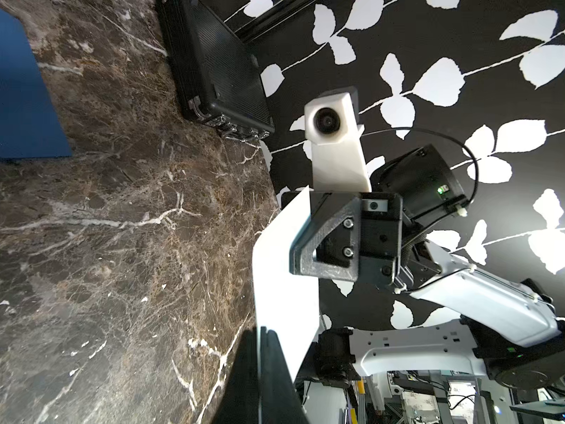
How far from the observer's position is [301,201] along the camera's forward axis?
14.6 centimetres

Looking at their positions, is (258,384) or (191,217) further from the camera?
(191,217)

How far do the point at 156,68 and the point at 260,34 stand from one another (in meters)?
0.463

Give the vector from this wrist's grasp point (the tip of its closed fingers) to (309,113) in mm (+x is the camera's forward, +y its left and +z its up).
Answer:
(80, -27, 117)

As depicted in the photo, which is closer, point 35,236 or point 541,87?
point 35,236

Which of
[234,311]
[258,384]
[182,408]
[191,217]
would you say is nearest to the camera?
[258,384]

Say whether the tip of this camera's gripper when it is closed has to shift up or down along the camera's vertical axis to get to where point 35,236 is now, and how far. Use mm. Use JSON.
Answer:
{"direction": "up", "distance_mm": 29}

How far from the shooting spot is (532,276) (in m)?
0.653

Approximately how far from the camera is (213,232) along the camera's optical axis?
39.6cm

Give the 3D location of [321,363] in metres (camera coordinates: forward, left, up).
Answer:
(0.464, -0.071, -0.268)

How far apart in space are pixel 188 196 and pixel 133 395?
0.231 metres

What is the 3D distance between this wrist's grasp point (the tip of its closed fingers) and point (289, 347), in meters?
0.038

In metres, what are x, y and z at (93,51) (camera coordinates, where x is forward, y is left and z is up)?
(0.255, 0.222, 0.176)

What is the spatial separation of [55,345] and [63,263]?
0.061m

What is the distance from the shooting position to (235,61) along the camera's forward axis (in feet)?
1.599

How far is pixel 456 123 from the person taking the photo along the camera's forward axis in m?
0.619

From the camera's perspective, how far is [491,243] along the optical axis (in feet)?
2.169

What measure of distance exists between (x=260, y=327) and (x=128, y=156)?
27.8 centimetres

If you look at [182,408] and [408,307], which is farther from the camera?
[408,307]

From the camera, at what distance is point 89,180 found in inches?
8.84

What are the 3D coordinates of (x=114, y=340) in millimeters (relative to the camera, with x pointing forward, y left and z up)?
(217, 162, -115)

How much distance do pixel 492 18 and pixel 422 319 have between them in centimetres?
74.1

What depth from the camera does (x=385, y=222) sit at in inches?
6.96

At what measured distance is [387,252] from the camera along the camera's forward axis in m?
0.178

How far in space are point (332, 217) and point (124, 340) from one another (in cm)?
23.3

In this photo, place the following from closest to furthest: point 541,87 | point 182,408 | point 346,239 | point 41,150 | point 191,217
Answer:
point 346,239 → point 41,150 → point 182,408 → point 191,217 → point 541,87

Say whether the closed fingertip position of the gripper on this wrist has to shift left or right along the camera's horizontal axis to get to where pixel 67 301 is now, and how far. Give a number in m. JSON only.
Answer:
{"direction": "left", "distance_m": 0.176}
